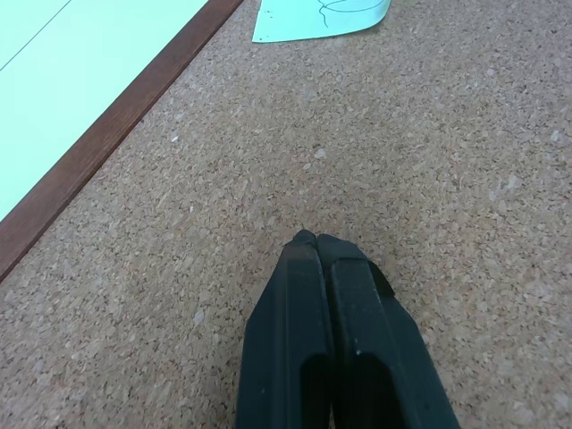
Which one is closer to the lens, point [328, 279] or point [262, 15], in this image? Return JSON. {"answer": "point [328, 279]"}
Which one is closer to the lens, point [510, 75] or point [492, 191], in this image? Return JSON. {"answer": "point [492, 191]"}
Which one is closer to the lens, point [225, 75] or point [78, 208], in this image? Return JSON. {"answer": "point [78, 208]"}
